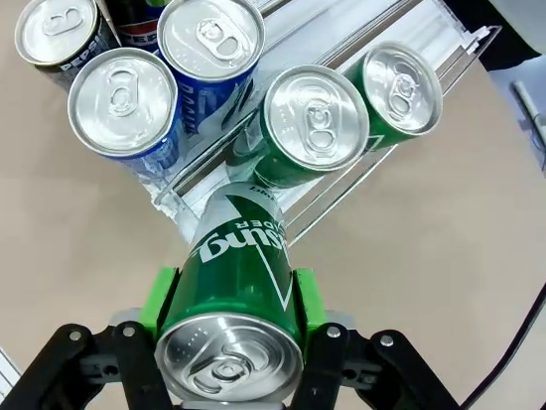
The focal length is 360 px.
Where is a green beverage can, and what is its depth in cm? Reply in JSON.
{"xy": [236, 273], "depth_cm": 11.5}
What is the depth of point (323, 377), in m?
0.08
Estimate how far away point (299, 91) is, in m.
0.16
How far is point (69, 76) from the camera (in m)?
0.19
